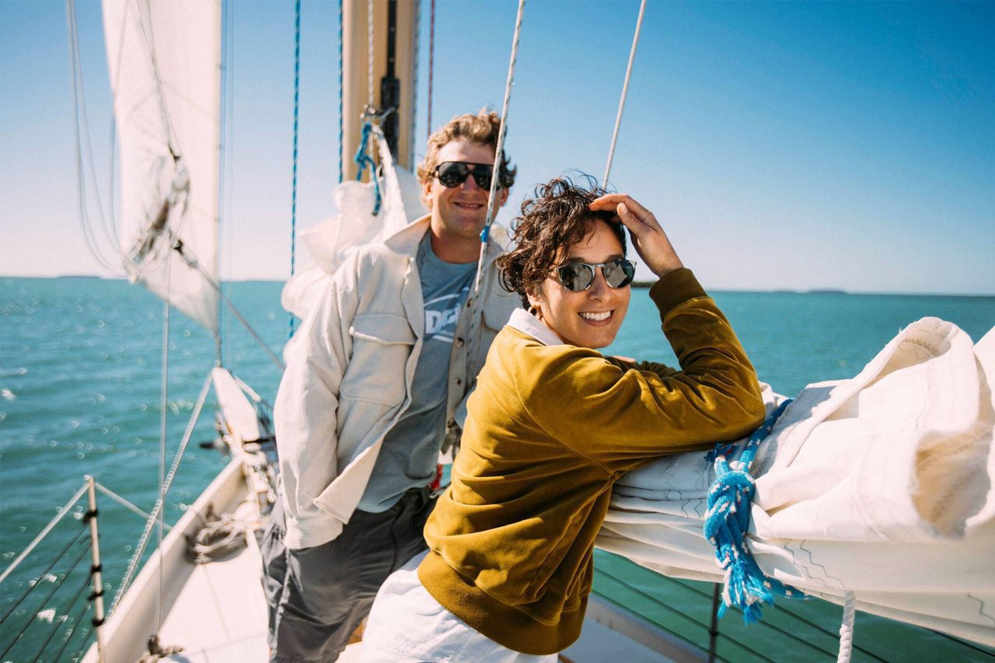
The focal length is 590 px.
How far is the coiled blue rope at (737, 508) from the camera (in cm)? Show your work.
Edge pixels: (790, 399), (717, 616)
Actual size ~ 37.2 cm
Size in pixels = sqrt((790 - 717)**2 + (616 - 399)**2) = 229 px
Depth = focal length * actual size / size in pixels = 590 * 37.2 / 229 = 95.8 cm
